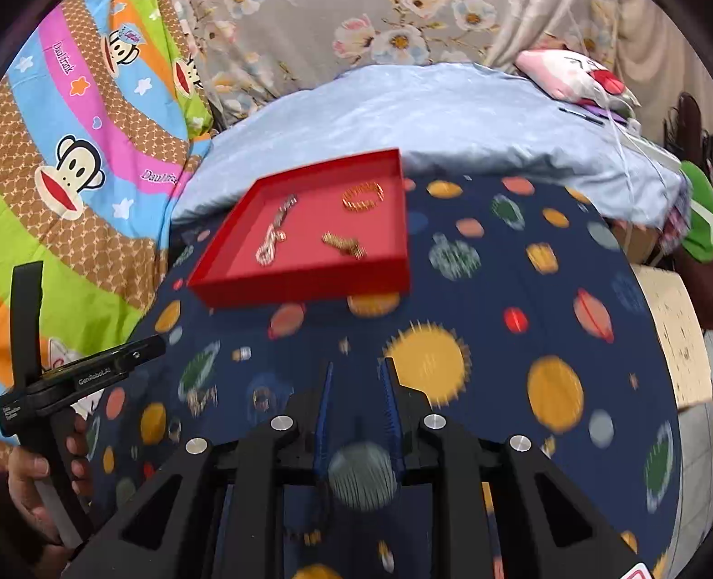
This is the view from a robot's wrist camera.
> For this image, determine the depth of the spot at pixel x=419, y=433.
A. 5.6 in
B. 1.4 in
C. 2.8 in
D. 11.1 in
C
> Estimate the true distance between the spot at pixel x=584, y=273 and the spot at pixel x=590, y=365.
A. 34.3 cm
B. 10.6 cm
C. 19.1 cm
B
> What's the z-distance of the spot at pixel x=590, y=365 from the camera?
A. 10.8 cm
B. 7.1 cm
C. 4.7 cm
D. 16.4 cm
D
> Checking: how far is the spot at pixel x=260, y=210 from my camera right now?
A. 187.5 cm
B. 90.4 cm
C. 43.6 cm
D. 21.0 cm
C
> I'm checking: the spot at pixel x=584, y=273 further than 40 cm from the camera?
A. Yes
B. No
B
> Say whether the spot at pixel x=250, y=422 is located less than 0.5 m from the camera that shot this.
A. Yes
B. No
A
